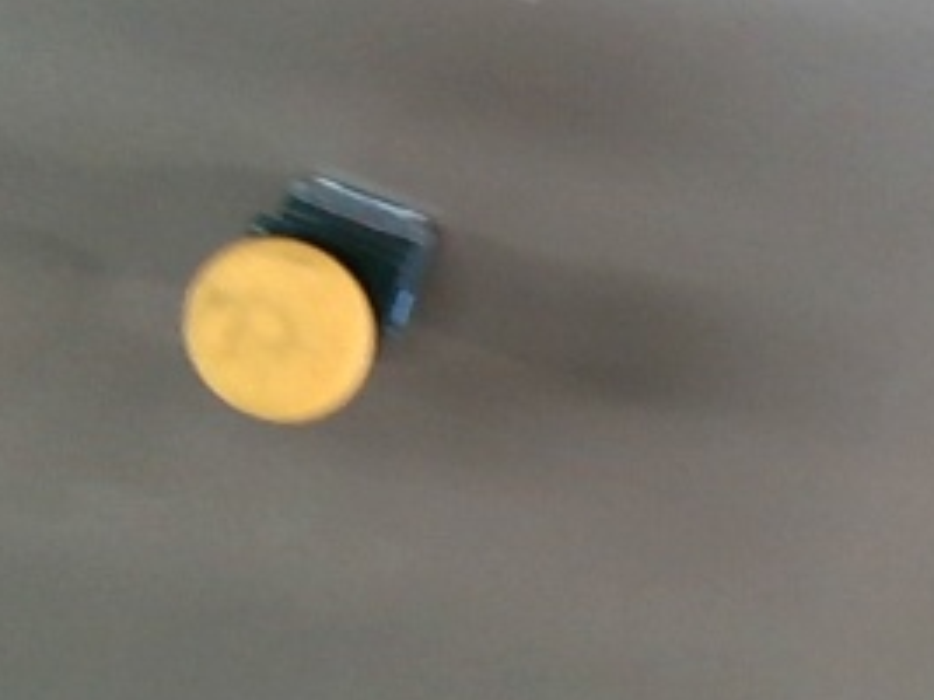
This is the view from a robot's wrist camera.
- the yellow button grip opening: 1.6 in
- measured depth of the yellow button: 10.9 in
